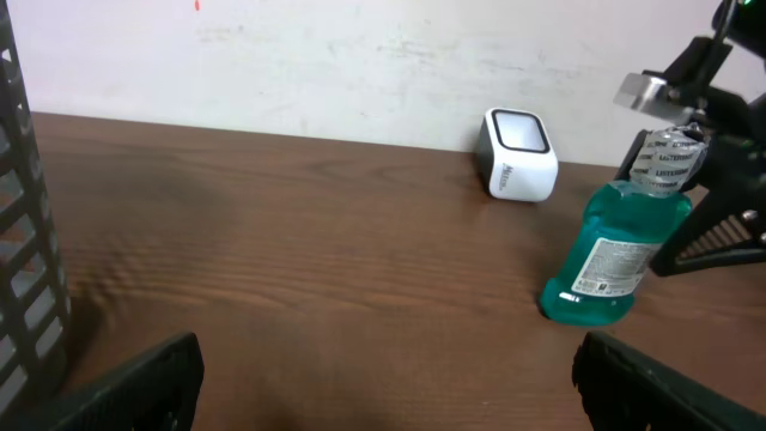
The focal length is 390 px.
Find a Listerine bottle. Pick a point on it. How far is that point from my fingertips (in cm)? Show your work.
Where the fingertips would meet: at (382, 354), depth ≈ 9.5 cm
Listerine bottle: at (637, 210), depth ≈ 28.0 cm
Ahead = object depth − fingertip depth = 28.0 − 9.5 = 18.5 cm
Right of the fingertips ≈ 18.3 cm
Down from the fingertips ≈ -3.8 cm
Distance = √(ahead² + right² + down²) = √(18.5² + 18.3² + (-3.8)²) = 26.3 cm
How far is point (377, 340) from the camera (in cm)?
30.4
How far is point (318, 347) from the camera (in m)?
0.291
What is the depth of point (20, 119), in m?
0.173
